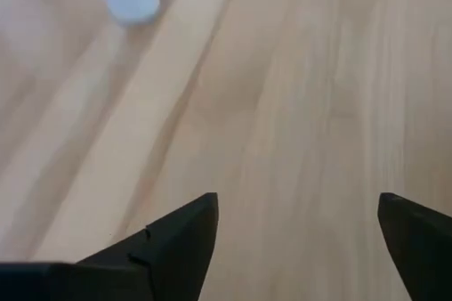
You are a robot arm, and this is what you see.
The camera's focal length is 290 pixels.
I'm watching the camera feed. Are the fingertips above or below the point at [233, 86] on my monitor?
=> below
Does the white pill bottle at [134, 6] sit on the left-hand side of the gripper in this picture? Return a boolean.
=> true
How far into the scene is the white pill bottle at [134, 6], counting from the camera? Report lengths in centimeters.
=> 21.9
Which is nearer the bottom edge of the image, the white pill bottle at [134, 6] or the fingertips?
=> the fingertips
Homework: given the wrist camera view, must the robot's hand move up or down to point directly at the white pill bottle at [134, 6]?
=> up
